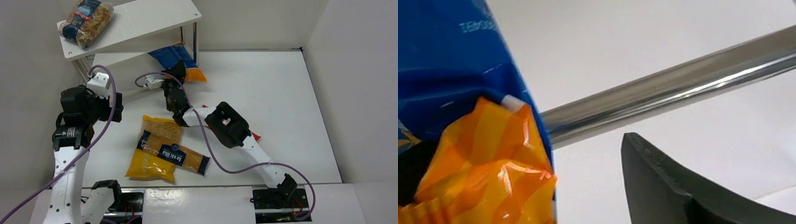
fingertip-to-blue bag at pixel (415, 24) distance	6.4 cm.
